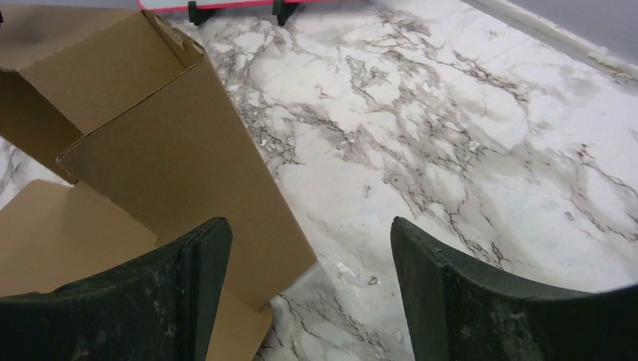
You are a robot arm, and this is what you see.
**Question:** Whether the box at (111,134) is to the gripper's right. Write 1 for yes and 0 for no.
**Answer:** 0

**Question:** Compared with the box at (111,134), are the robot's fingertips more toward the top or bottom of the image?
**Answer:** bottom

